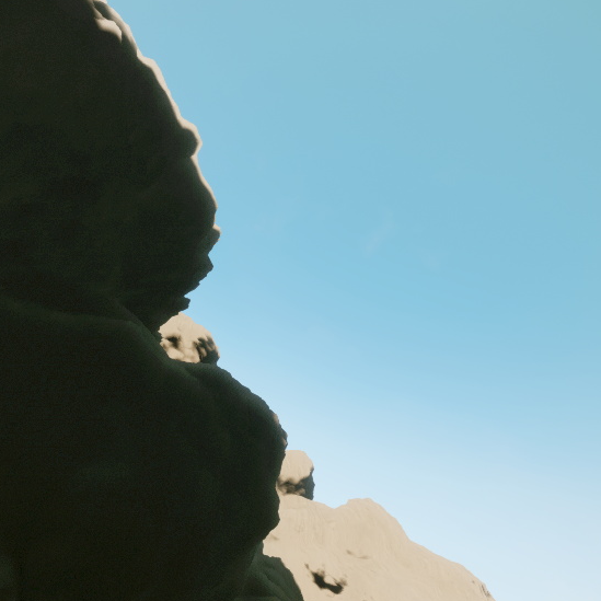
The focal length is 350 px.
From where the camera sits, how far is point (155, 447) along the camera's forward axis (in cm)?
1972

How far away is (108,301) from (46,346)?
7.45 metres

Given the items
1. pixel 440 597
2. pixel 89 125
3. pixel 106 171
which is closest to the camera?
pixel 89 125

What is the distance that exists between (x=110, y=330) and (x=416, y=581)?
6739 cm

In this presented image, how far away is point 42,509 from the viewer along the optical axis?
15.7 metres

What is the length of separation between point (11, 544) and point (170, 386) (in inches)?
455

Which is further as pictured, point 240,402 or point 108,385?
point 240,402

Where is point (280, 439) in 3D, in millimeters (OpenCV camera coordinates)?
(-1712, 11474, 28226)

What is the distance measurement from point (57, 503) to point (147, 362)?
9.50 meters

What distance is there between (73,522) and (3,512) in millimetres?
2856

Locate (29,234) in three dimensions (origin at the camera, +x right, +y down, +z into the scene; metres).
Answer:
(-17.97, -4.29, 22.74)

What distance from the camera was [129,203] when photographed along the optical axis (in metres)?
28.5

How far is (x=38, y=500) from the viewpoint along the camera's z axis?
52.4 feet

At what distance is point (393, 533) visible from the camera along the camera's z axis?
69.2 m

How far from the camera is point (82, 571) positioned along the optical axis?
14.3 meters

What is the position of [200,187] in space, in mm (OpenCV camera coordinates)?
(-10361, -11490, 36232)

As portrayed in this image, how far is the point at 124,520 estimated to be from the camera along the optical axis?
16.0 m

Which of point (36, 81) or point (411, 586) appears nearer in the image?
point (36, 81)

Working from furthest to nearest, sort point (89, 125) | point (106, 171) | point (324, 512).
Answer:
point (324, 512)
point (106, 171)
point (89, 125)

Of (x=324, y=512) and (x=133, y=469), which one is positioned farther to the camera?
(x=324, y=512)

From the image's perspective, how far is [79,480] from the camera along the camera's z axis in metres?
17.3

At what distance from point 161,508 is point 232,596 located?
837 centimetres

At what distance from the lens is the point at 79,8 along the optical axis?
21.6 m
